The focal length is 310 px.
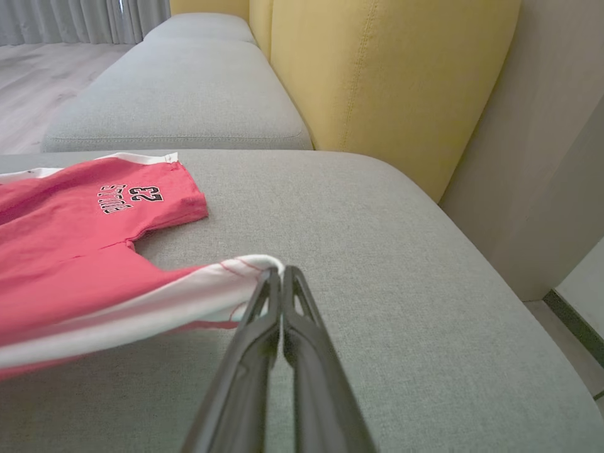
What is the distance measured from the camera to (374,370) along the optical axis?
0.224 metres

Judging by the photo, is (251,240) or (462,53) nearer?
(251,240)

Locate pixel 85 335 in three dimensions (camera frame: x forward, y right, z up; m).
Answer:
(0.148, -0.113, -0.056)

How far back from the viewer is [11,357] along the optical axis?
14.0 cm

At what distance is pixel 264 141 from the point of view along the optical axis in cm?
64.4

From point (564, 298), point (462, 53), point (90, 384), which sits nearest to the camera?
point (90, 384)

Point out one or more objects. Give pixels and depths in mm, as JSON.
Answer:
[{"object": "yellow backrest", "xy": [378, 82], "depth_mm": 578}]

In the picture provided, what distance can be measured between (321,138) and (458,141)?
285 mm

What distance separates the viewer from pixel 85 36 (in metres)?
2.939

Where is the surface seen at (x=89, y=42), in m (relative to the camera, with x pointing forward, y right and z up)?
(2.967, -2.085, 1.817)

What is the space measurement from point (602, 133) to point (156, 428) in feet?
2.281

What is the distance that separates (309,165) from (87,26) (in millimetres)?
3687

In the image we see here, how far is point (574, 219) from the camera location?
63.1 centimetres

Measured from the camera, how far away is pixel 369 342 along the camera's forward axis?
0.241 m

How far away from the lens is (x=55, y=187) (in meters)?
0.304

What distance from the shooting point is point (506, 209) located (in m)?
0.633

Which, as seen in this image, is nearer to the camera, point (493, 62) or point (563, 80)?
point (563, 80)

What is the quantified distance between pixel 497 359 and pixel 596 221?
0.593 m
